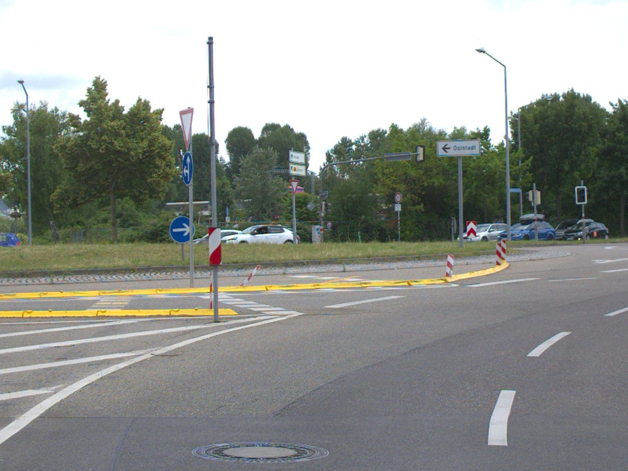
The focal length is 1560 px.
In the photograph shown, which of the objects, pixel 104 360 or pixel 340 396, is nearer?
pixel 340 396

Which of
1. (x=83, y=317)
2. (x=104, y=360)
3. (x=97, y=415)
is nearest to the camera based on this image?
(x=97, y=415)

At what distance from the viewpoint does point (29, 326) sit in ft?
63.9

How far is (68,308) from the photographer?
23186 millimetres

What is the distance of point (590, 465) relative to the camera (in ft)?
30.8

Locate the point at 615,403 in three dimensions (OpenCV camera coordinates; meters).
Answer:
(2.39, 1.32, 12.39)

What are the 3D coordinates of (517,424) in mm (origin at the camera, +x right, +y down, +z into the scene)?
(1455, 1342, 11137)

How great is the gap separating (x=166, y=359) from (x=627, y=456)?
6804 mm

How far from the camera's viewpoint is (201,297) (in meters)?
25.3

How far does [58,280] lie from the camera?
3009 centimetres

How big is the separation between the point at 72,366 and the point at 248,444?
17.3 ft

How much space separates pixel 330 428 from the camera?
35.8ft

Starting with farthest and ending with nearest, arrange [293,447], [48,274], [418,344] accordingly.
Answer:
[48,274] > [418,344] > [293,447]

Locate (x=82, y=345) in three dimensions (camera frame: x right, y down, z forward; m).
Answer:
(-2.53, 1.20, 17.06)

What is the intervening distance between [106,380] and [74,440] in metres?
3.35

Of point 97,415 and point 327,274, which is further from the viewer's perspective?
point 327,274

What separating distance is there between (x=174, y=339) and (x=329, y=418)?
21.9 ft

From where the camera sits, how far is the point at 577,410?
1196cm

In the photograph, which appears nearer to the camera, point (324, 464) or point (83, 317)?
point (324, 464)

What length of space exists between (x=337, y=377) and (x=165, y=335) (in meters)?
4.43

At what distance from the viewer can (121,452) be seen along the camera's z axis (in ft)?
31.9

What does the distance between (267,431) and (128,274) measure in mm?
20621

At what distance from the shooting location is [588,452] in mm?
9984
